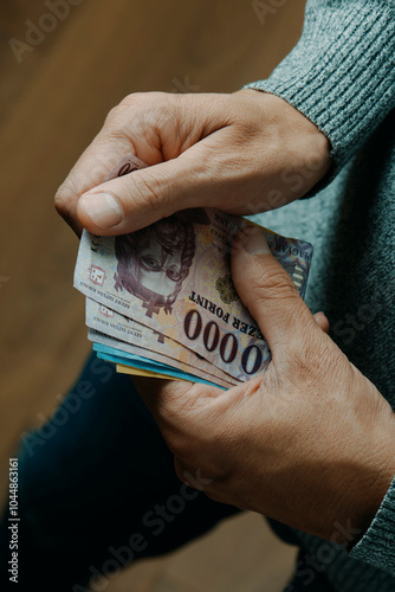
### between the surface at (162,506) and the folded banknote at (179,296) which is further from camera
the surface at (162,506)

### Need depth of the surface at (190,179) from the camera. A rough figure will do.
approximately 35 cm

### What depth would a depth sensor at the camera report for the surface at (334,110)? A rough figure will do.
approximately 38 cm

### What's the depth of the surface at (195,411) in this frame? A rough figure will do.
approximately 37 cm

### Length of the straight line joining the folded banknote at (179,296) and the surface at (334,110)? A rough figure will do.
approximately 11 cm

